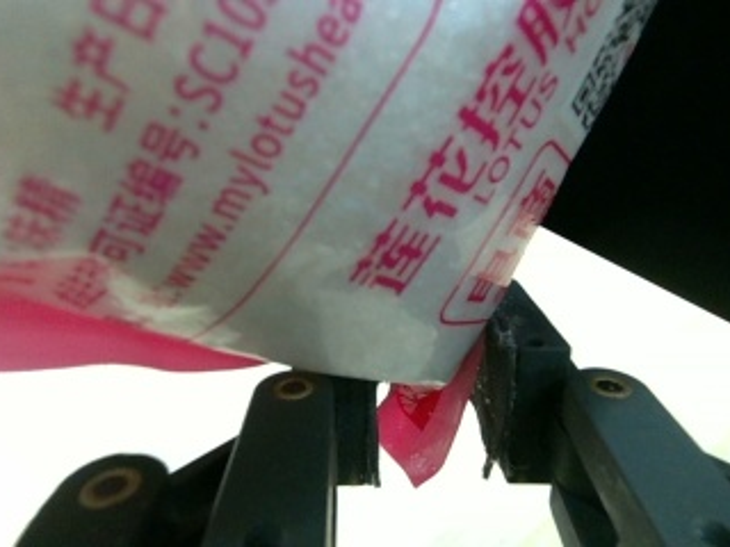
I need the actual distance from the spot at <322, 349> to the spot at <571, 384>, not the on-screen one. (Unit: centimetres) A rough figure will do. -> 4
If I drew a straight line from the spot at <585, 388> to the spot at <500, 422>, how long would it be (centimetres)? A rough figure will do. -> 2
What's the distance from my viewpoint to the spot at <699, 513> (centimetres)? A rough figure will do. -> 5
